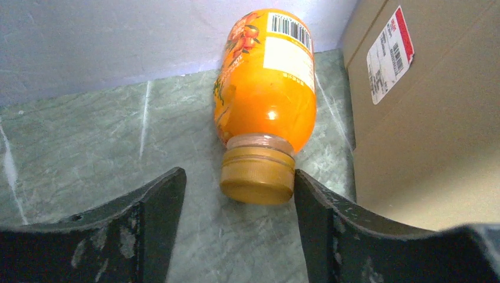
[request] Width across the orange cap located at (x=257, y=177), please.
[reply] Around 37 mm
